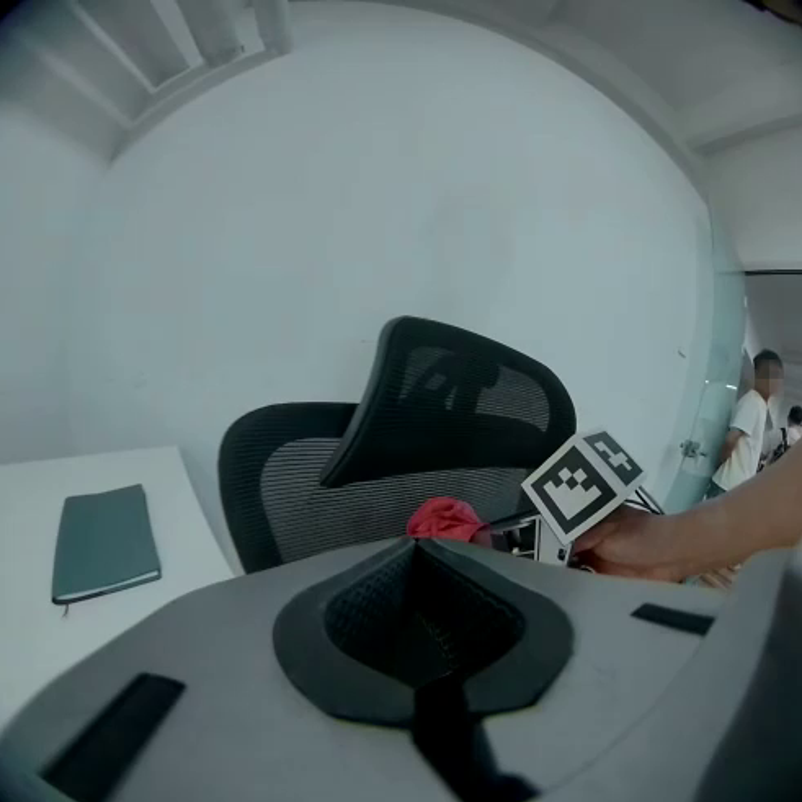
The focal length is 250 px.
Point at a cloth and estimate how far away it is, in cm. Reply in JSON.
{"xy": [448, 520], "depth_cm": 28.3}
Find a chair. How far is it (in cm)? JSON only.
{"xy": [445, 415], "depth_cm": 27.3}
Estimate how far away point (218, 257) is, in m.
0.428
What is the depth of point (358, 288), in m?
0.515
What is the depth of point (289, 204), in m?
0.432
